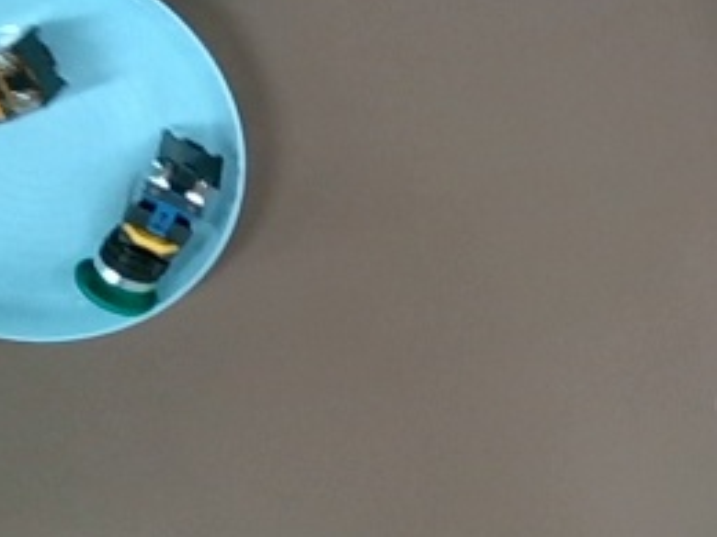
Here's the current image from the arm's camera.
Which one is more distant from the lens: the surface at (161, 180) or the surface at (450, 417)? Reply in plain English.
The surface at (450, 417) is deeper.
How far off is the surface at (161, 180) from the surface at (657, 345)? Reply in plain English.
Close to 265 millimetres.
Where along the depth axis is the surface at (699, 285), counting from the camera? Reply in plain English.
Approximately 532 millimetres.
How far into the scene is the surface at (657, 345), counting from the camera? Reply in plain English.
The camera is 549 millimetres from the surface at (657, 345).
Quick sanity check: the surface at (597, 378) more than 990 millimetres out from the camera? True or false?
false
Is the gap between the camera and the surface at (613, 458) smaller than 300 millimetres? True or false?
false
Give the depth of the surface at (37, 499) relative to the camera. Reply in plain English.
It's roughly 587 millimetres from the lens.
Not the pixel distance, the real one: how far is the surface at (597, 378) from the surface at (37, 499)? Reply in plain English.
Best guess: 297 millimetres.
